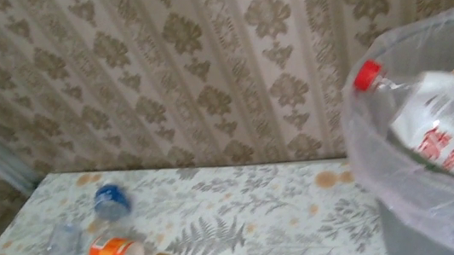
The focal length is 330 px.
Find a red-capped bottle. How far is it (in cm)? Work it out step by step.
Position in the image: (370, 76)
Edge pixels: (359, 71), (410, 91)
Span in pixels = √((410 - 359)² + (91 - 71)²) = 55 px
Real span ≈ 5.1 cm
Distance = focal length × real span / span in pixels = 330 × 5.1 / 55 = 30.6 cm
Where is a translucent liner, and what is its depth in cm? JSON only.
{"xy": [387, 191], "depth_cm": 27.1}
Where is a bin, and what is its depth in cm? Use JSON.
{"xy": [430, 251], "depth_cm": 34.5}
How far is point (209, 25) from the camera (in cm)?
50.2
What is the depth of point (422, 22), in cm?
36.7
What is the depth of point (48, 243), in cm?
65.4
